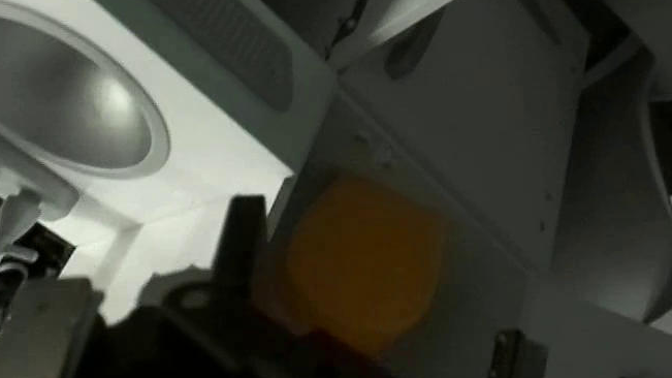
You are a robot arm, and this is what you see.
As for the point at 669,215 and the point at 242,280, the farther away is the point at 669,215.
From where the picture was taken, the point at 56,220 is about 58.6 centimetres away.
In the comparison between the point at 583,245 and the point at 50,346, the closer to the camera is the point at 50,346.
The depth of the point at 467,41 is 61.1 centimetres.
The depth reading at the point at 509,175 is 62.1 centimetres.
